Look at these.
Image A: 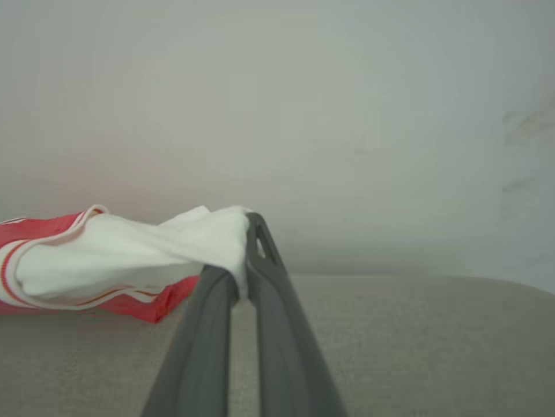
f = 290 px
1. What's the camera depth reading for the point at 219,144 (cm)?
31.6 cm
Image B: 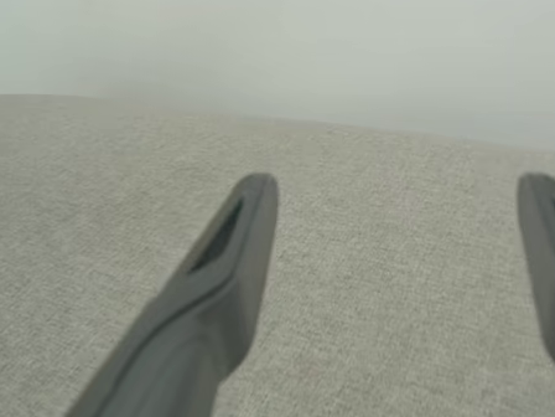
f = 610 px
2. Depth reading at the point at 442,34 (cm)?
52.0 cm
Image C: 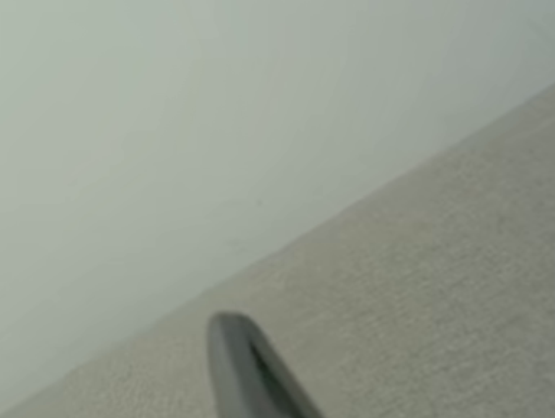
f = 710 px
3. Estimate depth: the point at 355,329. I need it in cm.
35.0 cm
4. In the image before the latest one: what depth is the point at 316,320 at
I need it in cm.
27.7 cm
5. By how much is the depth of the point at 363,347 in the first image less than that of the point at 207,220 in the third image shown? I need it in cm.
38.2 cm
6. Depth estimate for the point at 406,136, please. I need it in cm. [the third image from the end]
33.1 cm
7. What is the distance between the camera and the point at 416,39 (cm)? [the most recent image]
59.7 cm
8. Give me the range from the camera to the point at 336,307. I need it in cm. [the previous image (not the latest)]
28.1 cm
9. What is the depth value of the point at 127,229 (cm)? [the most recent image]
63.2 cm
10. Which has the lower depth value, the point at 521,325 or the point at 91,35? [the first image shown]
the point at 91,35
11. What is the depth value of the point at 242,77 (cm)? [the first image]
27.7 cm
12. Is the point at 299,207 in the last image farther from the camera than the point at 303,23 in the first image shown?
yes
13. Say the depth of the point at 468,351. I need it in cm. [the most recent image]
30.3 cm
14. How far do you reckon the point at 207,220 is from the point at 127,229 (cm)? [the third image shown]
7.1 cm
